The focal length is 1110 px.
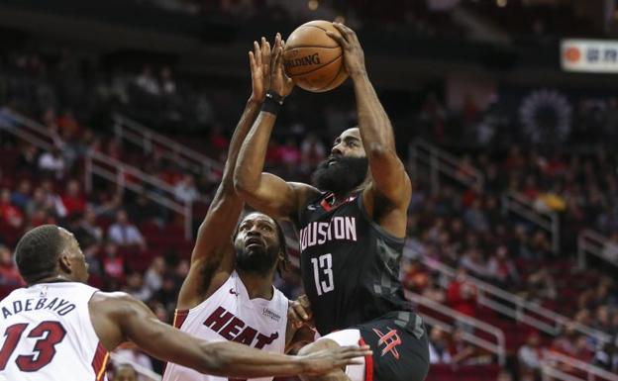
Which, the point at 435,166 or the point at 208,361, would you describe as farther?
the point at 435,166

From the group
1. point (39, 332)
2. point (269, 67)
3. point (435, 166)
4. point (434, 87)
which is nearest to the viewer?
point (39, 332)

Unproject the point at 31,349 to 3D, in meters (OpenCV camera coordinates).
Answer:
(-1.08, 0.62, 4.32)

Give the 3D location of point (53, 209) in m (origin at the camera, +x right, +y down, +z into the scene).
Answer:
(-2.96, 0.22, 12.88)

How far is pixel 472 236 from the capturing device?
18688mm

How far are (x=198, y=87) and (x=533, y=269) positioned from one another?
9721mm

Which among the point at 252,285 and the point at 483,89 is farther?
the point at 483,89

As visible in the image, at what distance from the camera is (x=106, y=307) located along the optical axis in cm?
444

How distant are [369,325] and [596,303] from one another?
1338 cm

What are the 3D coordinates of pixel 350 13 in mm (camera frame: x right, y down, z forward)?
(921, -3975, 24875)

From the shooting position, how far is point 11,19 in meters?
20.9

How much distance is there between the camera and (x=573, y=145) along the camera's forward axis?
25.4 metres

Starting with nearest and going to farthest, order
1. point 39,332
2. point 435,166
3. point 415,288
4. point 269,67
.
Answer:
point 39,332 < point 269,67 < point 415,288 < point 435,166

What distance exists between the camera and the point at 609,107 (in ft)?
88.8

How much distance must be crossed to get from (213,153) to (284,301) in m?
13.7

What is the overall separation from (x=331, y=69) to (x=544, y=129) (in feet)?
74.3

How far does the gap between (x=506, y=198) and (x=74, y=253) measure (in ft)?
58.2

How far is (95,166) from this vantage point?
16781 millimetres

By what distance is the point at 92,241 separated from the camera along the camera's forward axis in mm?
12352

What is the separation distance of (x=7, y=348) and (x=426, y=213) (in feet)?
49.6

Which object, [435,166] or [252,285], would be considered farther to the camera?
[435,166]

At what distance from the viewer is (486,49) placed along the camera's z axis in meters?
25.1

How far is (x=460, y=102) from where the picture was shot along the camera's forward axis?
26.8m
